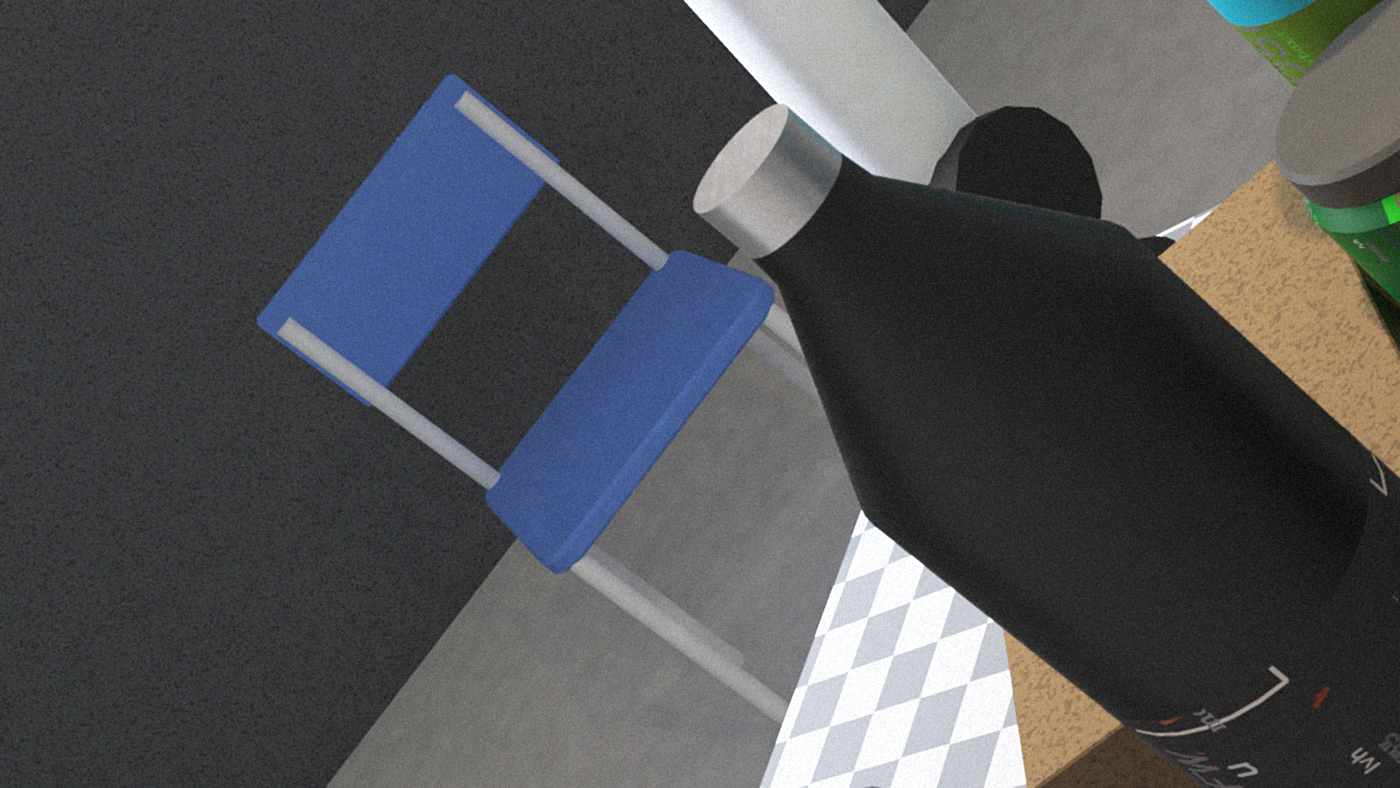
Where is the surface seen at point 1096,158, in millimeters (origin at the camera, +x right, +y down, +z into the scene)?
(595, -353, 3157)

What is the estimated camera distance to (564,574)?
3821 millimetres

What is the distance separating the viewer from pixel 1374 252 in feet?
1.993

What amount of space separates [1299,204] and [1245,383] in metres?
0.267

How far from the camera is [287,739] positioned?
13.395 ft

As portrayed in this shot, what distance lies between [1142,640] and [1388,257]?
198 mm

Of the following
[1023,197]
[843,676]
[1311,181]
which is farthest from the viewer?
[843,676]

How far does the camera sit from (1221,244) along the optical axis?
0.731m

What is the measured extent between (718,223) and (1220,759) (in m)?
0.172

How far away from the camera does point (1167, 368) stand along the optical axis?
0.446 metres

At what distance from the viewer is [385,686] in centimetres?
412.3

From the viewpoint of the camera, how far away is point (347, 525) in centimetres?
404.7

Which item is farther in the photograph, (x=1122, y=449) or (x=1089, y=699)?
(x=1089, y=699)

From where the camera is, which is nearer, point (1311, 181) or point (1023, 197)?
point (1311, 181)

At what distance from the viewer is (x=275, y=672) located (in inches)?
159.60

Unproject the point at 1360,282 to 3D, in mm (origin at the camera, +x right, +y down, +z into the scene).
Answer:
(204, -34, 650)

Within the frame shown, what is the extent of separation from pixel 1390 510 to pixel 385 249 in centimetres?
239.4
